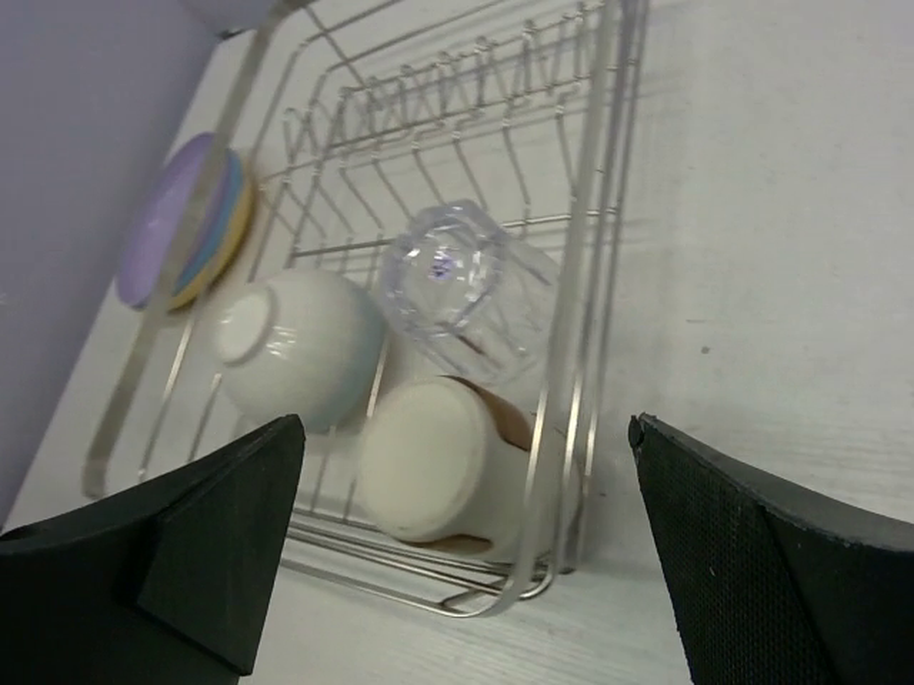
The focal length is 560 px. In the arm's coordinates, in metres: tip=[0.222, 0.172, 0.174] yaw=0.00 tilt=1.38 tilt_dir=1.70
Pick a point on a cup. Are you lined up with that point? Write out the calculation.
Cup: pixel (446, 445)
Where the gripper would land, going straight down: (547, 463)
Error right in the image ≈ -0.037 m
Error up in the image ≈ 0.011 m
Image right, in the arm's axes = (cos(yaw), sin(yaw)) = (cos(0.00), sin(0.00)) = (1.000, 0.000)
Image up, in the arm's axes = (-sin(yaw), cos(yaw)) = (0.000, 1.000)
Move = error right * image right + error up * image up = -0.037 * (1.000, 0.000) + 0.011 * (0.000, 1.000) = (-0.037, 0.011) m
Goal = tip + move = (0.222, 0.172) + (-0.037, 0.011) = (0.185, 0.183) m
Distance to move = sqrt((-0.037)^2 + 0.011^2) = 0.039 m
Lined up (within 0.02 m)? 0.039 >= 0.02, so no
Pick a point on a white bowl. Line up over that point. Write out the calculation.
White bowl: pixel (300, 336)
Where the gripper would land, going straight down: (547, 463)
Error right in the image ≈ -0.164 m
Error up in the image ≈ 0.107 m
Image right, in the arm's axes = (cos(yaw), sin(yaw)) = (cos(0.00), sin(0.00)) = (1.000, 0.000)
Image up, in the arm's axes = (-sin(yaw), cos(yaw)) = (0.000, 1.000)
Move = error right * image right + error up * image up = -0.164 * (1.000, 0.000) + 0.107 * (0.000, 1.000) = (-0.164, 0.107) m
Goal = tip + move = (0.222, 0.172) + (-0.164, 0.107) = (0.058, 0.279) m
Distance to move = sqrt((-0.164)^2 + 0.107^2) = 0.196 m
Lined up before the move (within 0.02 m)? 0.196 >= 0.02, so no
